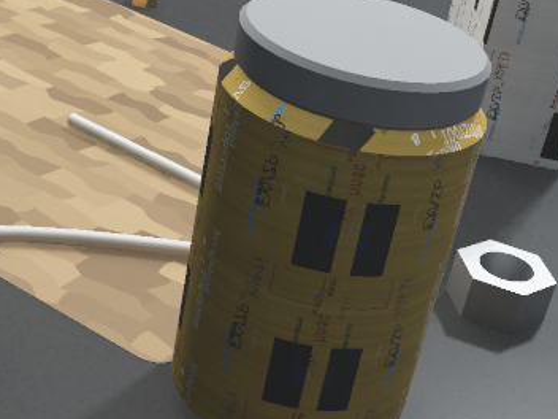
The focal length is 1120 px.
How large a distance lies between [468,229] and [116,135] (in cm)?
17.8

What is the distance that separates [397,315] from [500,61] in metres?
0.285

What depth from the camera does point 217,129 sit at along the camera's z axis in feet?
1.118

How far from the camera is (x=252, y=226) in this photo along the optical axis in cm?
33.4

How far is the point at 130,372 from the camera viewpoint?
400 mm

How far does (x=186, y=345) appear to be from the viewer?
375mm

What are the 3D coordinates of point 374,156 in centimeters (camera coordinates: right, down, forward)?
(2.7, -1.5, 31.3)

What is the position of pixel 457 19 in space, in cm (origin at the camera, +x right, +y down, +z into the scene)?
(11.3, -12.0, 70.6)

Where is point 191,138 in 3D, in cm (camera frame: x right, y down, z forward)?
(-4.5, -3.6, 57.5)

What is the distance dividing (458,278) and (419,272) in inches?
5.37

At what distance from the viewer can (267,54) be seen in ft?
1.043

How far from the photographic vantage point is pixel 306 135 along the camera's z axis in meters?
0.314

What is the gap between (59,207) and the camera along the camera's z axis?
1.614 feet

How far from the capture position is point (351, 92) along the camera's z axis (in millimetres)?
309

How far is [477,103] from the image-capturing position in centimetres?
33.2
